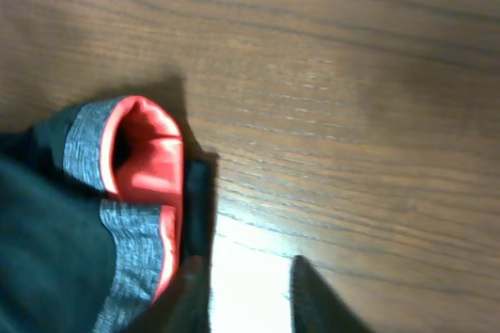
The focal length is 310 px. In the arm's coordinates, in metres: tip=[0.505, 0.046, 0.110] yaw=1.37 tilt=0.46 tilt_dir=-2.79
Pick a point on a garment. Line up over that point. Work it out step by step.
Garment: at (78, 191)
Where the gripper would land: (292, 213)
Error right in the picture ≈ -0.150 m
Error up in the picture ≈ 0.012 m
Picture right, in the arm's axes = (cos(yaw), sin(yaw)) = (cos(1.37), sin(1.37)) = (0.199, 0.980)
Picture up, in the arm's axes = (-sin(yaw), cos(yaw)) = (-0.980, 0.199)
Move = error right × picture right + error up × picture up = -0.150 × (0.199, 0.980) + 0.012 × (-0.980, 0.199) = (-0.042, -0.145) m
Target = tip + move = (0.505, 0.046) + (-0.042, -0.145) = (0.463, -0.099) m
Length of the move = √((-0.042)² + (-0.145)²) = 0.151 m
Lined up before moving (within 0.02 m)? 0.151 ≥ 0.02, so no
